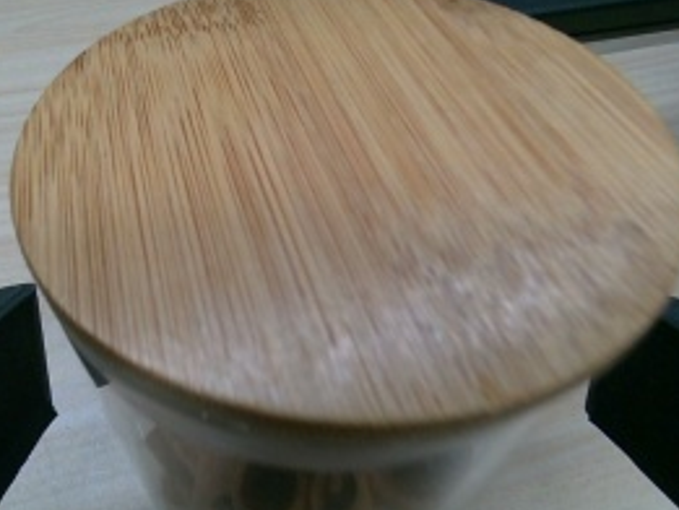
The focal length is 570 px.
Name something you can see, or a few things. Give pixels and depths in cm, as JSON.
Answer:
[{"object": "round bamboo lid", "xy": [342, 183], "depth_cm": 5.9}]

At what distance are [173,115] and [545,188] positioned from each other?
0.136ft

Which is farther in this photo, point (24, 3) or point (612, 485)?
point (24, 3)

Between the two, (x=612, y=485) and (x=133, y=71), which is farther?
(x=612, y=485)

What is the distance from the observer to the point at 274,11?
8.1 cm

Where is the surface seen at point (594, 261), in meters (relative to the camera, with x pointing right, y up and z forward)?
(0.023, -0.001, 0.055)

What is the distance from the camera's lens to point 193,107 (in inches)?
2.58

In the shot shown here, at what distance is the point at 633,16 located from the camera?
25.9cm

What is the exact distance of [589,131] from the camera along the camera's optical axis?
2.67 inches

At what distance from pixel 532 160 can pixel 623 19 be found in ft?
0.769

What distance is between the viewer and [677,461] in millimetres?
80

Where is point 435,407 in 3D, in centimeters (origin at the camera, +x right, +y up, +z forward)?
(0.7, -1.2, 4.4)

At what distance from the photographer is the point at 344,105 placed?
0.068 meters

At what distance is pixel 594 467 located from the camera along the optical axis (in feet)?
0.443

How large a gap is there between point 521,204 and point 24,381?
0.069 metres

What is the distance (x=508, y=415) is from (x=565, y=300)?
0.013 meters

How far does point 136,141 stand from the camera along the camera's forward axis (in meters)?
0.061
